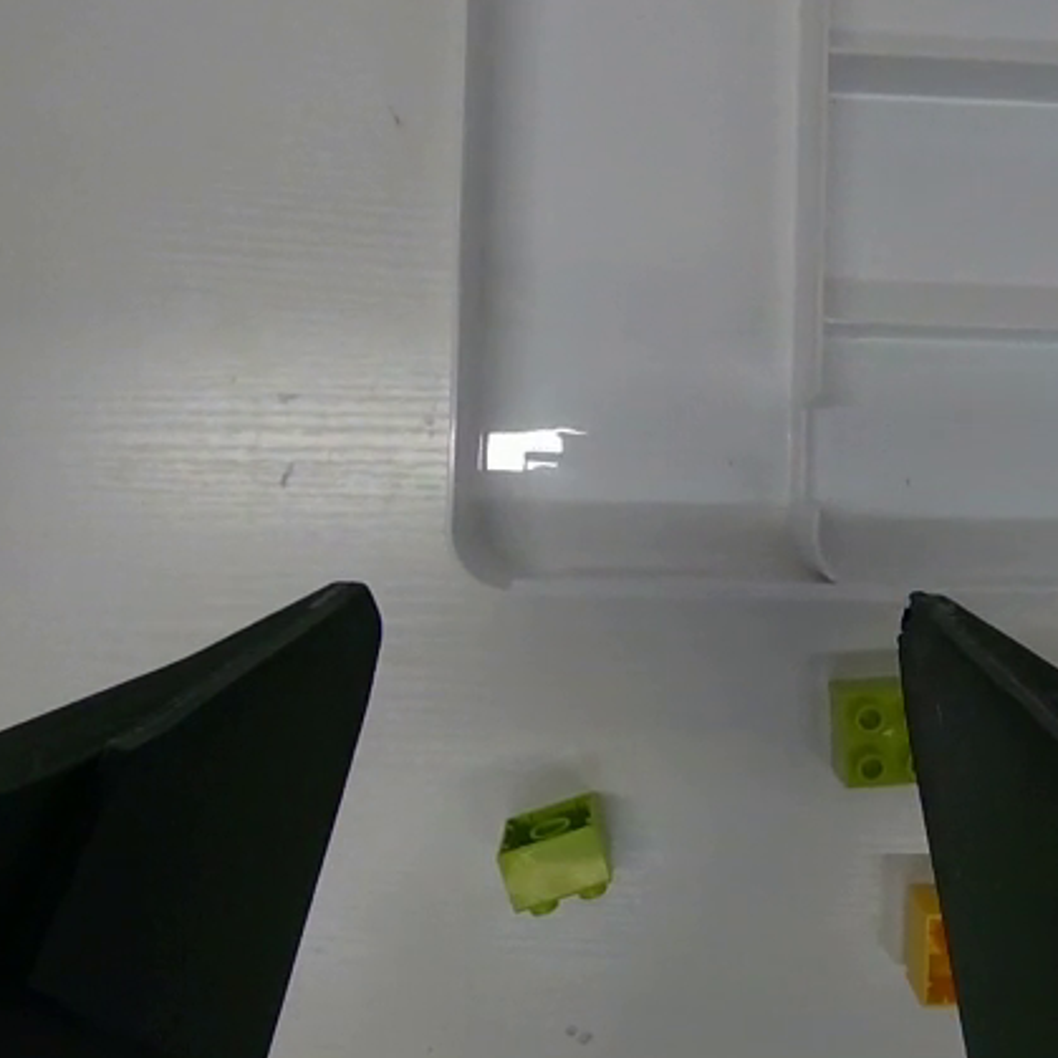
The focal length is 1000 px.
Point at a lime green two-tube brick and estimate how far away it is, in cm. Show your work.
Pixel: (551, 849)
Edges: (503, 873), (607, 840)
Span in pixels = √((607 - 503)² + (873 - 840)²) = 109 px
True span ≈ 3.3 cm
Depth = focal length × true span / span in pixels = 1000 × 3.3 / 109 = 30.3 cm
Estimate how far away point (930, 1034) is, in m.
0.34
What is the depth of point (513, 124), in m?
0.32
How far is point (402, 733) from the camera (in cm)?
32.7
